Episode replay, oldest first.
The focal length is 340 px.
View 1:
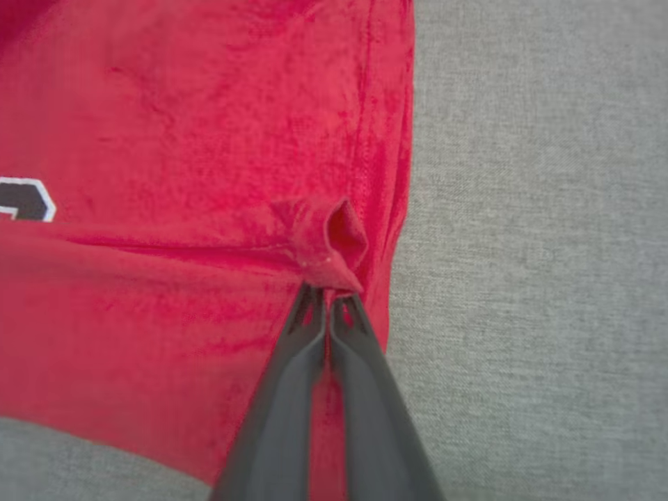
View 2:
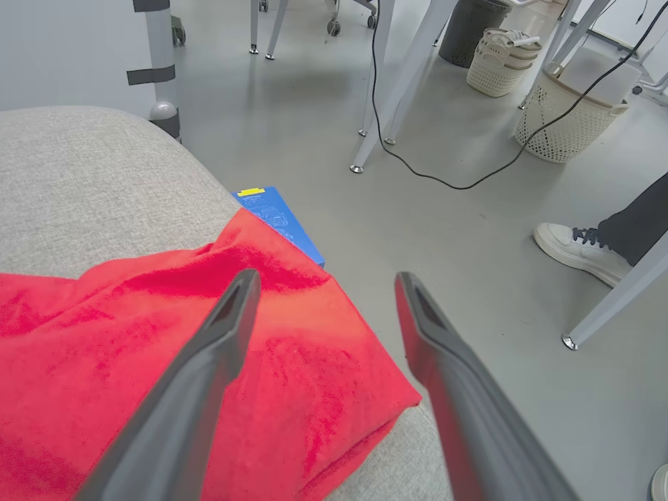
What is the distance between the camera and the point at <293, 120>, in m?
1.332 metres
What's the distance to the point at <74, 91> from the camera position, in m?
0.432 metres
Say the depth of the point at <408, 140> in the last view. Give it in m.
1.444 metres
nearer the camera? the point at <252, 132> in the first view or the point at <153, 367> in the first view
the point at <153, 367> in the first view
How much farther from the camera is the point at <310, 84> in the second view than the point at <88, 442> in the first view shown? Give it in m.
1.404 metres
